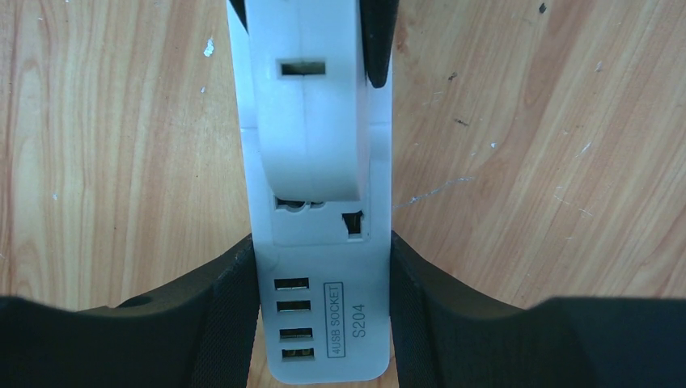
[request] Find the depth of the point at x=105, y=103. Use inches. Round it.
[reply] 5 inches
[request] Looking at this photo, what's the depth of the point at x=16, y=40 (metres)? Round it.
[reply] 0.13 metres
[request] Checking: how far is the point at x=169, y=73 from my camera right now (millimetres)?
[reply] 133 millimetres
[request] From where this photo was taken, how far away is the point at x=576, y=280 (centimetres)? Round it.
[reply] 17 centimetres
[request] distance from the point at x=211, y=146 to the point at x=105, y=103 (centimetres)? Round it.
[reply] 4 centimetres
